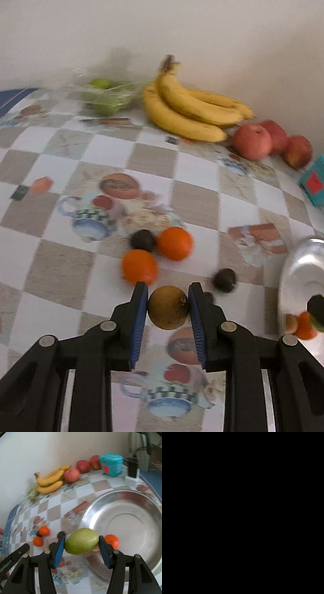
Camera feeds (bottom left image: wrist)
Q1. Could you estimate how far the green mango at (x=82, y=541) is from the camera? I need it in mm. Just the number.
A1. 91

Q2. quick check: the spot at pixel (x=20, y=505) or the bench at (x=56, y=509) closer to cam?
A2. bench at (x=56, y=509)

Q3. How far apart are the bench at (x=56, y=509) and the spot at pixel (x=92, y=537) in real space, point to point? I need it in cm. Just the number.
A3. 21.7

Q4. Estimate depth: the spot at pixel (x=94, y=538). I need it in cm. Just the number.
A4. 9.4

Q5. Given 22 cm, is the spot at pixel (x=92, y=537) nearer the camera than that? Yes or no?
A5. Yes.

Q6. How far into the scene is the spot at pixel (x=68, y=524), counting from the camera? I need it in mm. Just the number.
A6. 227

